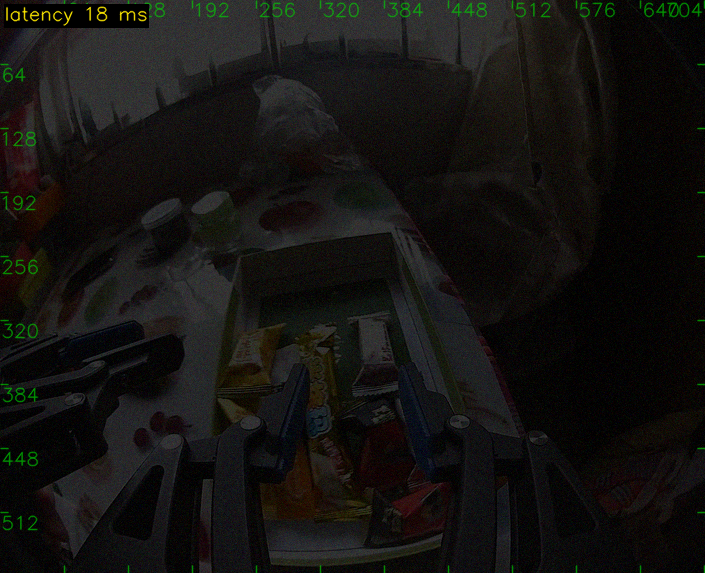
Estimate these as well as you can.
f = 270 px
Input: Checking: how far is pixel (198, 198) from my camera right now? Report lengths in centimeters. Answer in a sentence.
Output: The depth is 46.4 centimeters.
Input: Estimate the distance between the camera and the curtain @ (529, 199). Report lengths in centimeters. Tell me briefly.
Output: Maybe 41.1 centimeters.
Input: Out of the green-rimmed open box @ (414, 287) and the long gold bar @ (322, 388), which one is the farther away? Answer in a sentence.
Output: The green-rimmed open box is the farther one.
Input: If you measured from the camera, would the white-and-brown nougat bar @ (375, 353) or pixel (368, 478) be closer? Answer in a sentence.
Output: Pixel (368, 478) is nearer.
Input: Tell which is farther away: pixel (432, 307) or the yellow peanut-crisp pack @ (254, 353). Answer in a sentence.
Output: Pixel (432, 307) is further.
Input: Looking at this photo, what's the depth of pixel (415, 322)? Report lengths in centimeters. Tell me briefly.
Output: Around 21.2 centimeters.
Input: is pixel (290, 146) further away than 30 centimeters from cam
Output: Yep
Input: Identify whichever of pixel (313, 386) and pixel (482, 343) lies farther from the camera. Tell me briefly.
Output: Pixel (482, 343).
